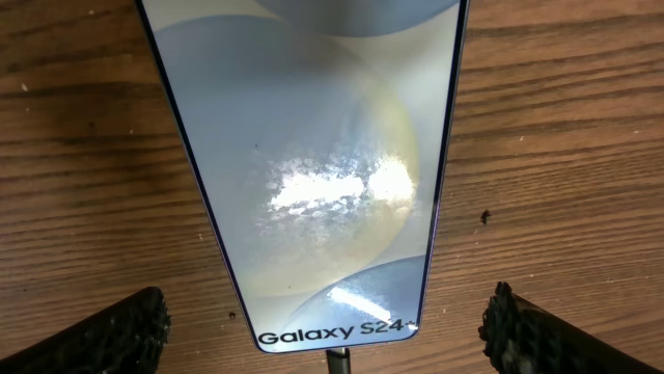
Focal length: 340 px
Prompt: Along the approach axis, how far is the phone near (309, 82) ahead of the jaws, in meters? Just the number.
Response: 0.018

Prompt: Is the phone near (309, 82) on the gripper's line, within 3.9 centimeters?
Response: No.

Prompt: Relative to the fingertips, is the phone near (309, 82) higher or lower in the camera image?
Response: Higher.

